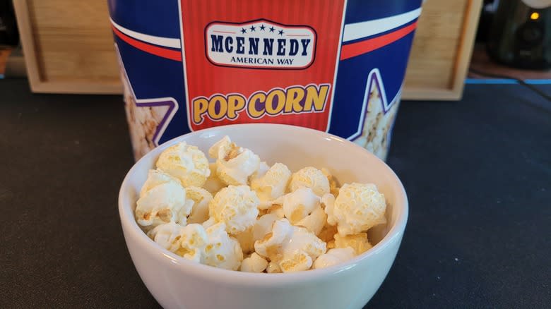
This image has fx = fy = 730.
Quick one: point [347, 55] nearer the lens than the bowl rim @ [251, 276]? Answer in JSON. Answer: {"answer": false}
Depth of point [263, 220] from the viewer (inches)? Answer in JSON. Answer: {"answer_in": 14.7}
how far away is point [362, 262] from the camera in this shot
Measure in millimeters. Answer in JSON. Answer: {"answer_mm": 323}
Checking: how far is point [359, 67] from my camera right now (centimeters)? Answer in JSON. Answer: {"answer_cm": 43.0}
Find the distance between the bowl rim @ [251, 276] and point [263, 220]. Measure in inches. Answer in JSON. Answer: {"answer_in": 2.6}
